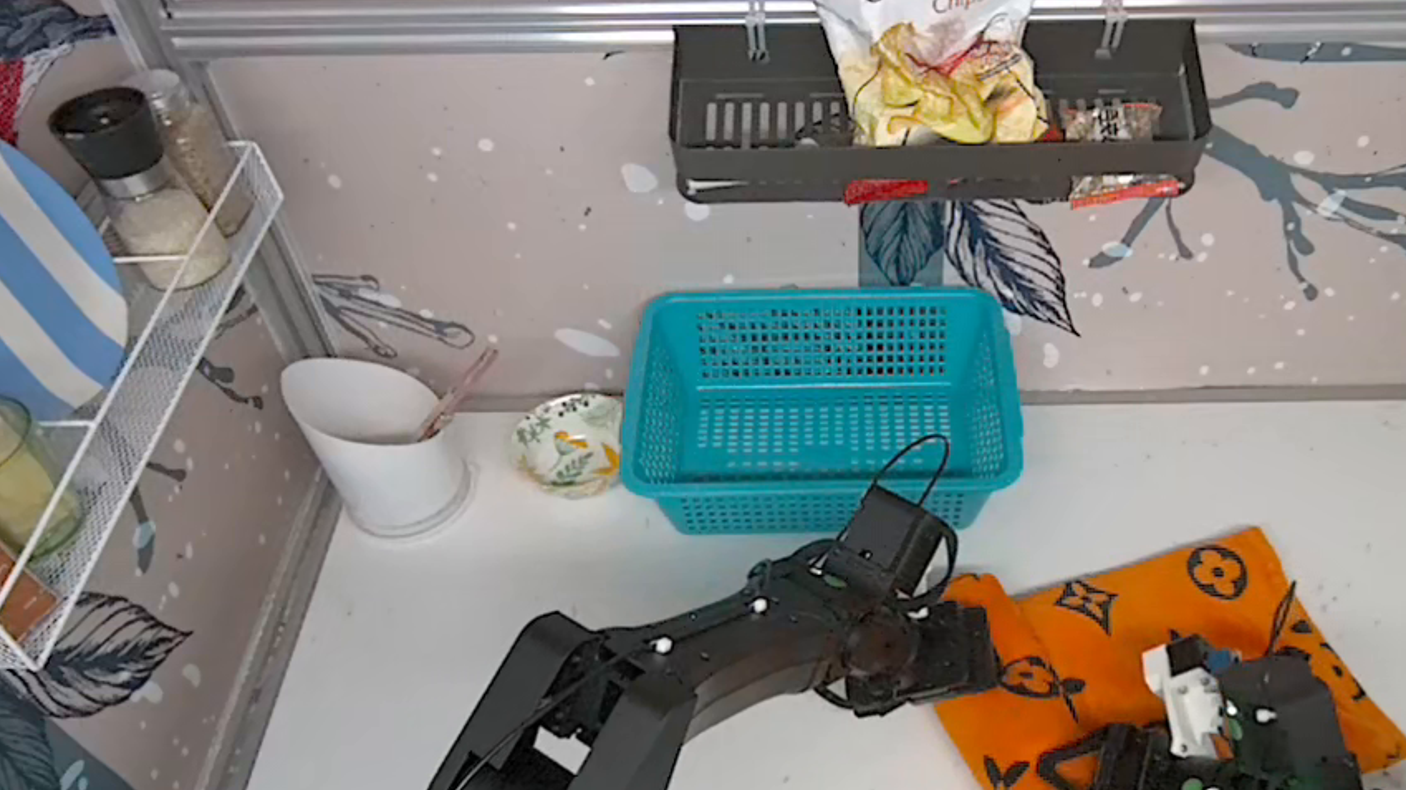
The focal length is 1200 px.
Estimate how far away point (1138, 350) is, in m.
1.254
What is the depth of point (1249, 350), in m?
1.253
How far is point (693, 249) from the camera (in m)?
1.163
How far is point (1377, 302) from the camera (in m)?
1.223
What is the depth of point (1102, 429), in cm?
124.0
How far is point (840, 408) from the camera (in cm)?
123.6
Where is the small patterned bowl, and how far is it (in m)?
(572, 446), 1.179 m
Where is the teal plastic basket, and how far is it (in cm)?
(746, 411), 123.5 cm
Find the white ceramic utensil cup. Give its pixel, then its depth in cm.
(381, 433), 110.8 cm
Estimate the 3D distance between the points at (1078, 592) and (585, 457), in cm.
49.3
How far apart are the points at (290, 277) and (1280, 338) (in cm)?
98.4
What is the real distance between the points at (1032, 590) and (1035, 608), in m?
0.047
